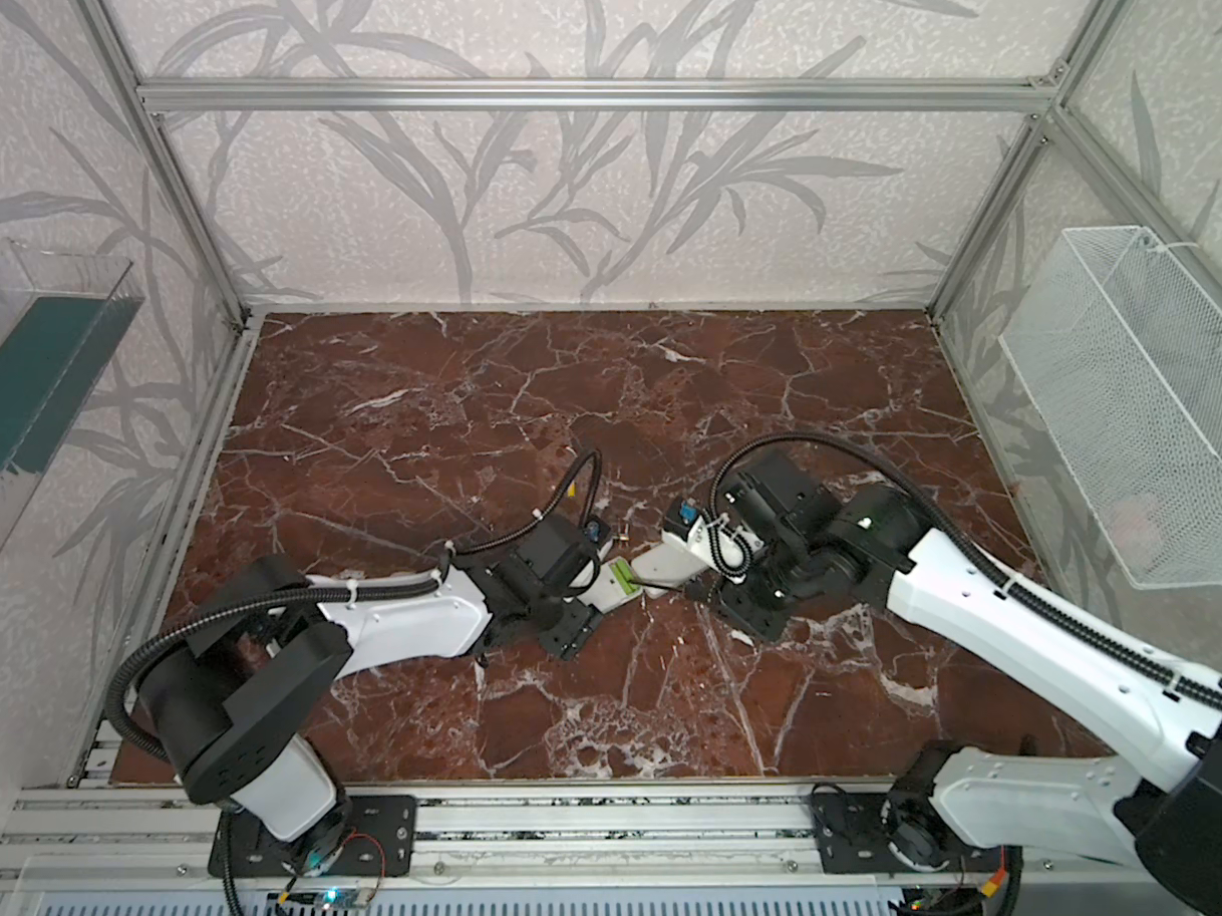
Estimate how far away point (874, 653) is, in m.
0.884
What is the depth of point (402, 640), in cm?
56.6
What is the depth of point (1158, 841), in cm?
43.8
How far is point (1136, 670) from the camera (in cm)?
43.9
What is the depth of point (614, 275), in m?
1.252
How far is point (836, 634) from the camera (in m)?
0.896
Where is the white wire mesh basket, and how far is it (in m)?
(1186, 452), 0.651 m
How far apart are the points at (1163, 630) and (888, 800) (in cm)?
41.6
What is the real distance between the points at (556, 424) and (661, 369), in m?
0.201
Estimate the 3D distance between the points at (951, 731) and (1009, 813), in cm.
27.0
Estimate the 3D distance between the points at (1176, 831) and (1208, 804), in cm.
4.4
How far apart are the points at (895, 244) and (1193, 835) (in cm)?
94.4
